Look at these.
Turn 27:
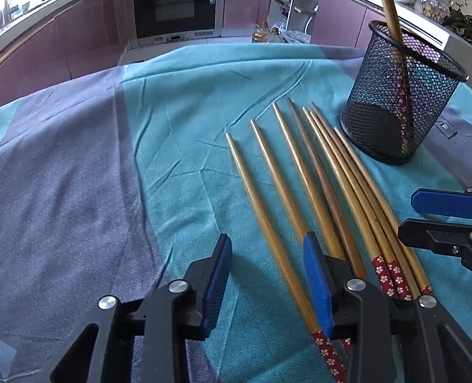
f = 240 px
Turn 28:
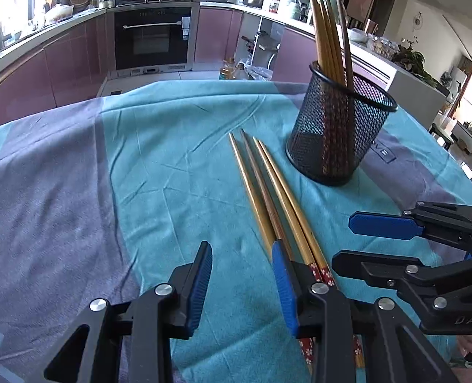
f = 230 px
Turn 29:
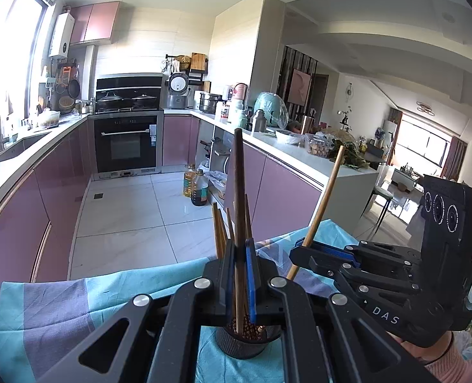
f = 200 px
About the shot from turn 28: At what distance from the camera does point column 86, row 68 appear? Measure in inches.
44.2 inches
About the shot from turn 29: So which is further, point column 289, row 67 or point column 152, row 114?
point column 289, row 67
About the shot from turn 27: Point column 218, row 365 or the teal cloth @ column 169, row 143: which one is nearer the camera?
point column 218, row 365
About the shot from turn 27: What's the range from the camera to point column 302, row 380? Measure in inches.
3.5 inches
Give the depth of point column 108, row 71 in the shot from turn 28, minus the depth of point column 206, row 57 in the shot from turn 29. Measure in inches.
-22.3 inches
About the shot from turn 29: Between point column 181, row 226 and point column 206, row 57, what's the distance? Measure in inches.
90.6 inches
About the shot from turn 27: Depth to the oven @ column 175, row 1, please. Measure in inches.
63.4 inches
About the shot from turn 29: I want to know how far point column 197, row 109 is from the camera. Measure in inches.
85.7 inches
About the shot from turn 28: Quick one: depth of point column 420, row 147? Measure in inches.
12.8 inches
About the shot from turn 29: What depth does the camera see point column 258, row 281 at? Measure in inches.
3.2 inches
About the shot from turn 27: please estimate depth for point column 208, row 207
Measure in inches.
5.7 inches
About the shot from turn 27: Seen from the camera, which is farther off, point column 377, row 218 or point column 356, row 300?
point column 377, row 218
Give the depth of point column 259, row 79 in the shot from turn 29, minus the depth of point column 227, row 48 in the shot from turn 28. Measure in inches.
-14.3 inches
